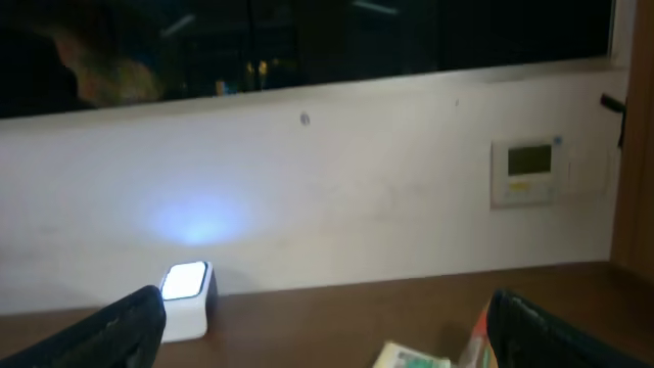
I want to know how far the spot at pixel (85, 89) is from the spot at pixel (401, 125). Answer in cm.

Approximately 57.9 cm

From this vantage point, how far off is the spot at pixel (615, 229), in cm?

Approximately 64.7 cm

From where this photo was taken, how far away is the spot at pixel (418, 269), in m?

Approximately 0.672 m

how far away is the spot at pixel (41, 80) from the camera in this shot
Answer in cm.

Approximately 59.4 cm

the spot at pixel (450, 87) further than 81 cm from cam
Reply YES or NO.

NO

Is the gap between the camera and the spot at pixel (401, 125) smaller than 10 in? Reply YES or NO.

NO

